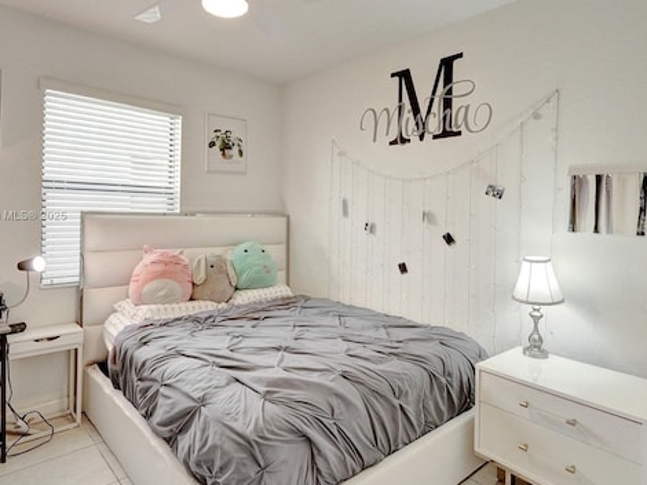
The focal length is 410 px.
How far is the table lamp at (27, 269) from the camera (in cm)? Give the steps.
Opposite edges: (42, 255), (8, 309)
Real size ≈ 39.1 cm
Size in pixels = √((42 - 8)² + (309 - 255)²) = 64 px
Depth = focal length × real size / size in pixels = 410 × 39.1 / 64 = 250.5 cm
